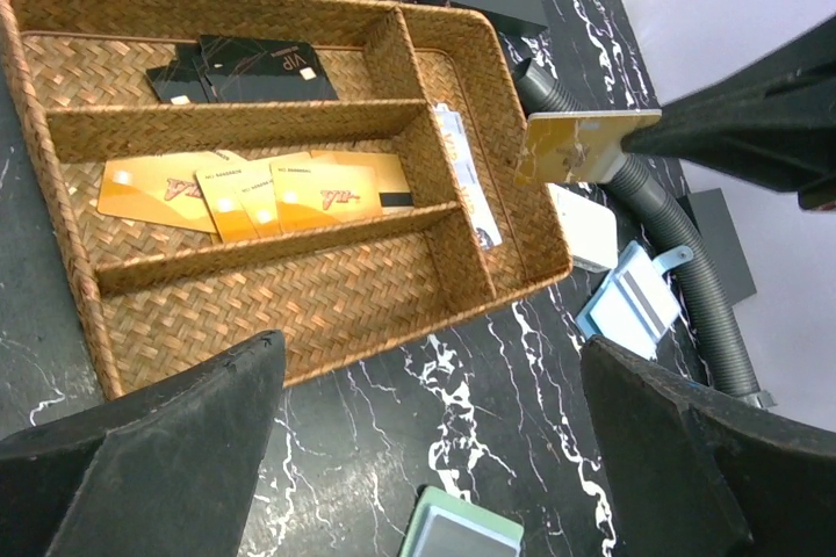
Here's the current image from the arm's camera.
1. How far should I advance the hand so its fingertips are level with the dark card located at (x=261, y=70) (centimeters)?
27.6 cm
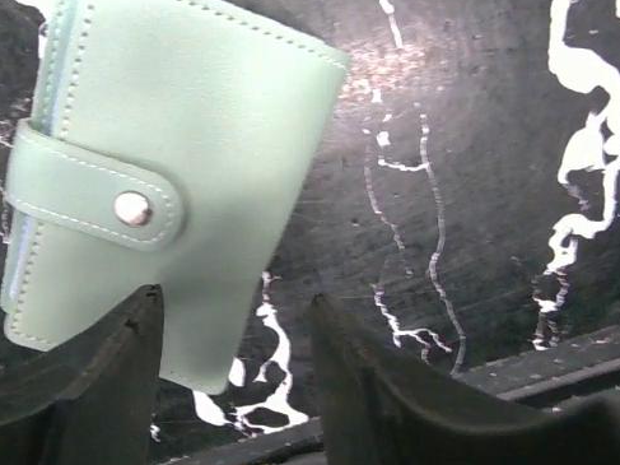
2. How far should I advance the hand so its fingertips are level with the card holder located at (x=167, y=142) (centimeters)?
2.3 cm
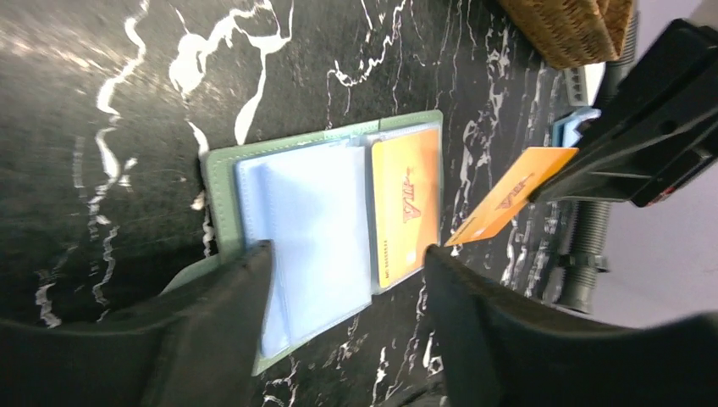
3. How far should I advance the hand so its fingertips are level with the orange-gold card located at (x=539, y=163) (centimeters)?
7.3 cm
